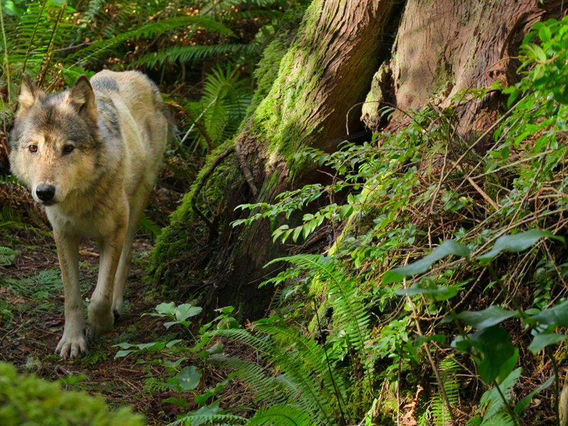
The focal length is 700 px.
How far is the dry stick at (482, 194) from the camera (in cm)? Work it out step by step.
Edges: (467, 178), (499, 209)
Physical span ≈ 26.5 cm
Apparent span = √((499 - 467)² + (209 - 178)²) = 45 px
Depth = focal length · physical span / apparent span = 700 · 26.5 / 45 = 412.2 cm
